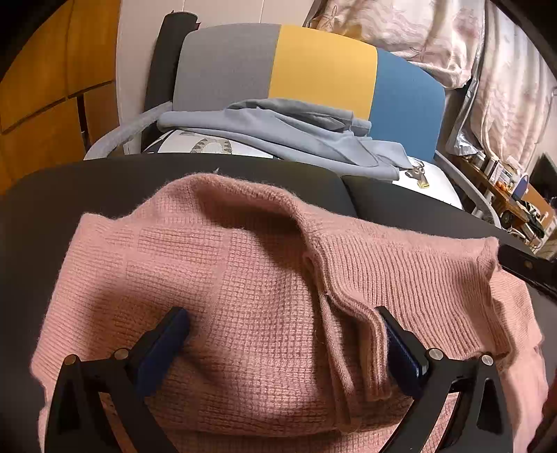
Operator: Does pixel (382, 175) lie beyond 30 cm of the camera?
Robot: yes
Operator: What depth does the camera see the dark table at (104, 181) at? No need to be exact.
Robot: By my estimate, the dark table at (104, 181) is 23 cm from the camera.
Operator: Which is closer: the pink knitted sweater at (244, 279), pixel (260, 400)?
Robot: Between the pink knitted sweater at (244, 279) and pixel (260, 400), the one closer to the camera is pixel (260, 400).
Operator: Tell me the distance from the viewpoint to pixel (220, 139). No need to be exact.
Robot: Seen from the camera, pixel (220, 139) lies at a depth of 52 cm.
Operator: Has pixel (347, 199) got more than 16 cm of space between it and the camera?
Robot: yes
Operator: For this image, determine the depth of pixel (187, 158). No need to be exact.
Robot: The distance between the lens and pixel (187, 158) is 28 cm.
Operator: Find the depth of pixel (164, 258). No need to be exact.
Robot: Pixel (164, 258) lies at roughly 12 cm from the camera.
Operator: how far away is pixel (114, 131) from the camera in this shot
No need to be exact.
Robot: The camera sees pixel (114, 131) at a depth of 41 cm.
